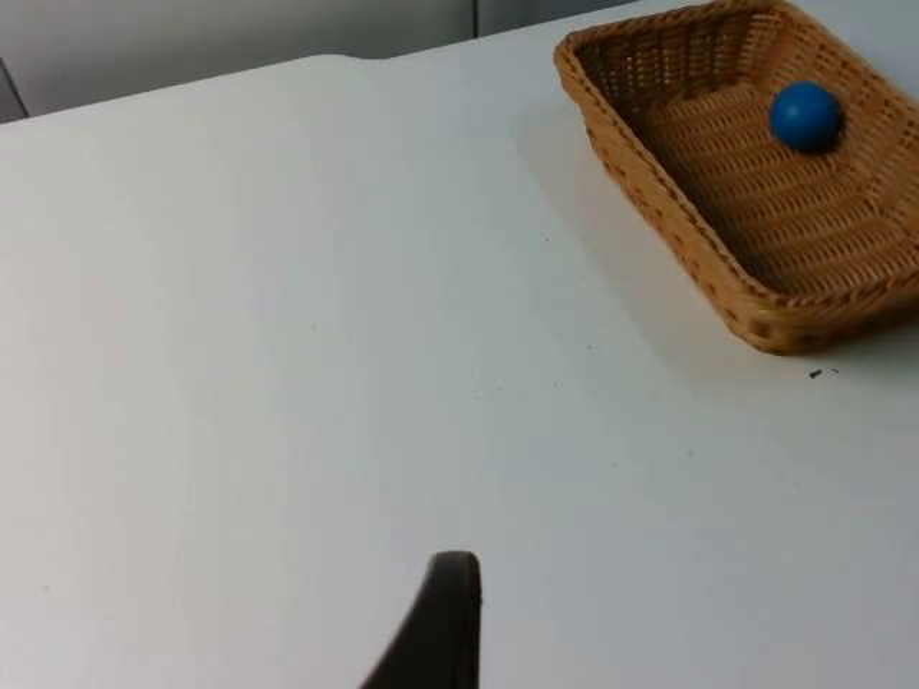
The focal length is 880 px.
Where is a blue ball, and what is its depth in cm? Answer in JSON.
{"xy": [806, 115], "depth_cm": 58.5}
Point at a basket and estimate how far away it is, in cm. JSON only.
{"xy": [799, 244], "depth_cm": 55.4}
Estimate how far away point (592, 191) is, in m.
0.607
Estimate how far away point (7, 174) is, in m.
0.634
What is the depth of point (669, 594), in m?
0.413
